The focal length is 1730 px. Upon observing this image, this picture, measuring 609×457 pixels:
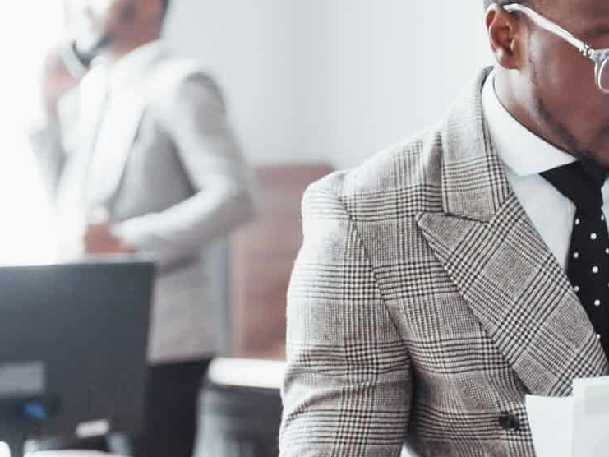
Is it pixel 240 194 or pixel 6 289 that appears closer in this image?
pixel 6 289

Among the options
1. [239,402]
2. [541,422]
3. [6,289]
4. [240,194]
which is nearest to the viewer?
[541,422]

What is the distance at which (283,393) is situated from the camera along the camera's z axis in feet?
5.14

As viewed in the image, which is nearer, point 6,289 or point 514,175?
point 514,175

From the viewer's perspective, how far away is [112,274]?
10.0 ft

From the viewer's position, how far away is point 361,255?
4.99ft

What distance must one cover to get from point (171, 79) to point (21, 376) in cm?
133

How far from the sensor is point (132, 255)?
410 cm

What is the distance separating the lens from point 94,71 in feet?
17.6

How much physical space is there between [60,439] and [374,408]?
2.14 meters

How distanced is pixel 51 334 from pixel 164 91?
1244 mm

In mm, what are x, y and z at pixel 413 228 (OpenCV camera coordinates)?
(97, 0, 1539)

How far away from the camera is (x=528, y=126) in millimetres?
1571

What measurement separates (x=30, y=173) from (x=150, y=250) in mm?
1326

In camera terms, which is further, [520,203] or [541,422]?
[520,203]

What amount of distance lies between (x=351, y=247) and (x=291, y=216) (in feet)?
13.8

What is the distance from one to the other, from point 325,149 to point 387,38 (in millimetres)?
467

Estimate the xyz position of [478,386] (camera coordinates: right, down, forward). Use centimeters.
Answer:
(15, 14, 149)

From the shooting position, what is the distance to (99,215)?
411 centimetres

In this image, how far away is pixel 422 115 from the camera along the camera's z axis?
5.81 m

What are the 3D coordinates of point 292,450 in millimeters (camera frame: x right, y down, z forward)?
(-10, 197, 1540)

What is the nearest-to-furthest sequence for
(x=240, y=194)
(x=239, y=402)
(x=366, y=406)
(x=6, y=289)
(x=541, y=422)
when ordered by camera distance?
1. (x=541, y=422)
2. (x=366, y=406)
3. (x=6, y=289)
4. (x=240, y=194)
5. (x=239, y=402)

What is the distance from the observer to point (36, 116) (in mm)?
5030
